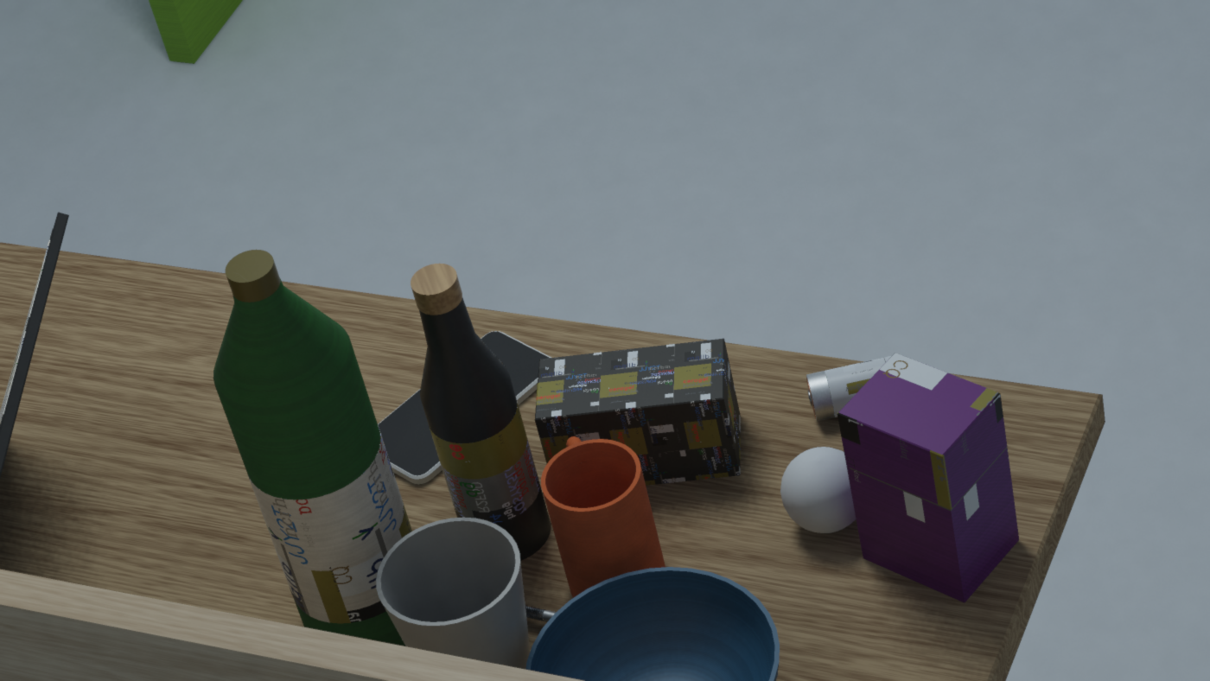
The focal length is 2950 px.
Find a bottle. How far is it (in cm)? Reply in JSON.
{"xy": [309, 450], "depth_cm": 181.2}
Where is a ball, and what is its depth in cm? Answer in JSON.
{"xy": [818, 491], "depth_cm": 191.3}
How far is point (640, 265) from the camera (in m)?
3.269
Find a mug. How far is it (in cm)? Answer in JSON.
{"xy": [600, 512], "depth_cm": 186.9}
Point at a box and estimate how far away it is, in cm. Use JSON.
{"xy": [930, 475], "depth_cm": 181.6}
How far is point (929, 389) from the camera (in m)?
1.840
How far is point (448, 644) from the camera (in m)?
1.815
